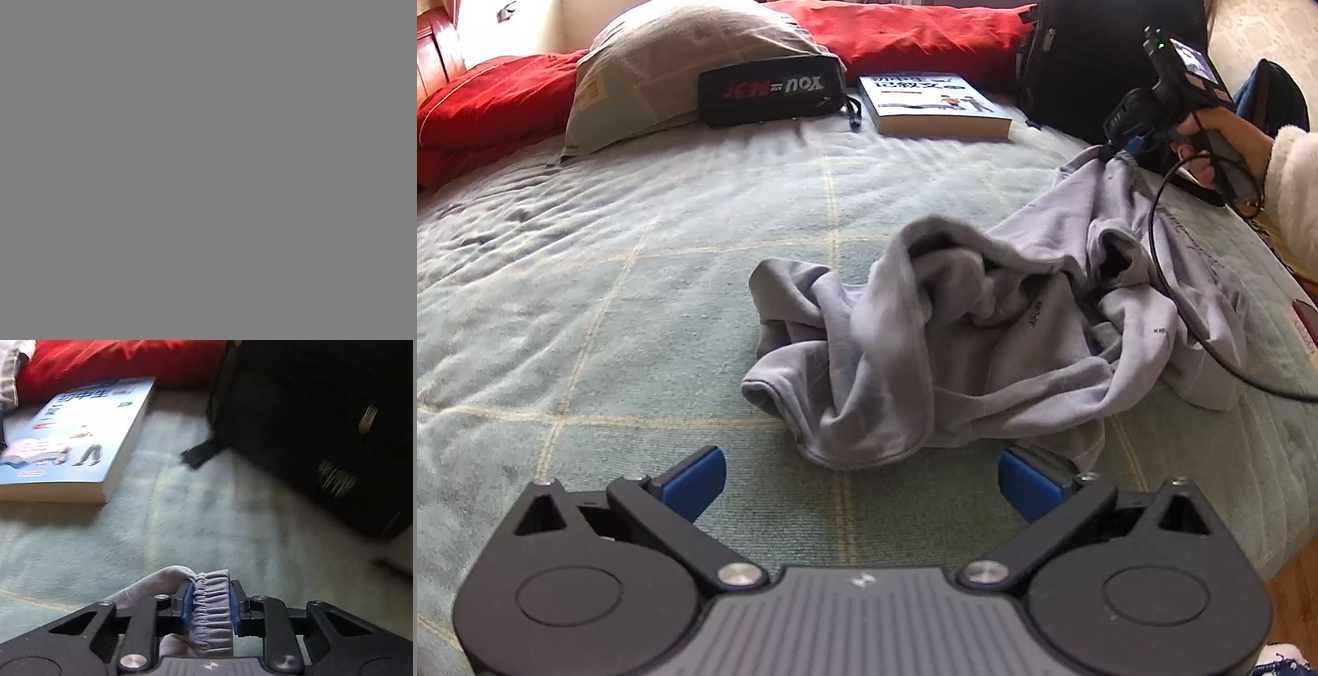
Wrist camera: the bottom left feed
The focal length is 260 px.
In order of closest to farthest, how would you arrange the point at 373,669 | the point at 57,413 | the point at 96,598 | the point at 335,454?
the point at 373,669
the point at 96,598
the point at 335,454
the point at 57,413

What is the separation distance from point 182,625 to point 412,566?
0.28 meters

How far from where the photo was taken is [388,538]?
0.766 ft

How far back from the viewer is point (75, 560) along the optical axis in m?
0.20

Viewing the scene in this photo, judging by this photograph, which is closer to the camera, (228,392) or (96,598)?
(96,598)

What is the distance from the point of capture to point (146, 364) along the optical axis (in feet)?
1.27

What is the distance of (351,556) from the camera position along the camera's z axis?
228mm

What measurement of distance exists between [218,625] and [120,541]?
131 millimetres

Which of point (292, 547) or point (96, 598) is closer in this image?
point (96, 598)

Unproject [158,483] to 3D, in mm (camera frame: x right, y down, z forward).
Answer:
(-50, -26, 265)

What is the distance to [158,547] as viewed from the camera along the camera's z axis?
214mm

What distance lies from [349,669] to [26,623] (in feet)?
0.71

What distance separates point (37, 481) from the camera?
0.752ft

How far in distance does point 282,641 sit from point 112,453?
0.24 meters

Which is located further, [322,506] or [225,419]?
[225,419]

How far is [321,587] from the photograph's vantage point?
204 millimetres

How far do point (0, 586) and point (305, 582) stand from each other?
10.91 inches

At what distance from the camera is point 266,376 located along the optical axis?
0.25 m

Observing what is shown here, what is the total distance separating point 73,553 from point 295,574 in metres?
0.20

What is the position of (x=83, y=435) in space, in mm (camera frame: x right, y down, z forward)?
(-149, -91, 282)

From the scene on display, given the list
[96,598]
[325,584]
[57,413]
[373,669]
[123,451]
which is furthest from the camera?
[57,413]

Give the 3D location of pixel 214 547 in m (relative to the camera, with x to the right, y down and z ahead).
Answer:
(0.007, 0.034, 0.221)

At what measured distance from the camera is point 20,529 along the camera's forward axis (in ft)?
0.70
